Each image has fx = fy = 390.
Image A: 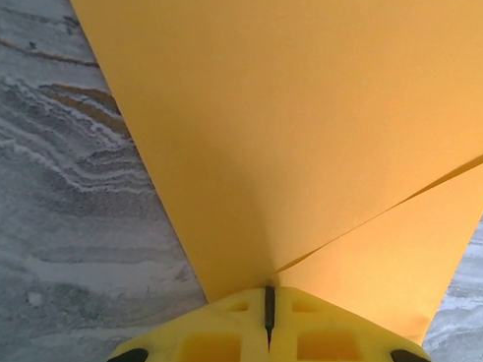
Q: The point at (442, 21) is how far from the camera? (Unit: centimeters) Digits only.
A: 8.5
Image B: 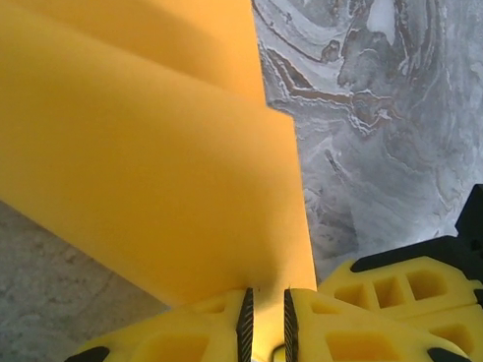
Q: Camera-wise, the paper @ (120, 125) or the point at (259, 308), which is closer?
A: paper @ (120, 125)
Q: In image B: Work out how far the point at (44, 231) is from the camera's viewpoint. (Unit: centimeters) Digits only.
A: 7.1
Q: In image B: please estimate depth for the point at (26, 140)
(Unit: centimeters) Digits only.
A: 6.4
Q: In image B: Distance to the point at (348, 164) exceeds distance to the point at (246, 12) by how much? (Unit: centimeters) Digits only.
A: 5.0
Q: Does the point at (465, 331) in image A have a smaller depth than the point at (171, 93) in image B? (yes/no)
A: No
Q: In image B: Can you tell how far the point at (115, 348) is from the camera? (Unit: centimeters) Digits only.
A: 6.6
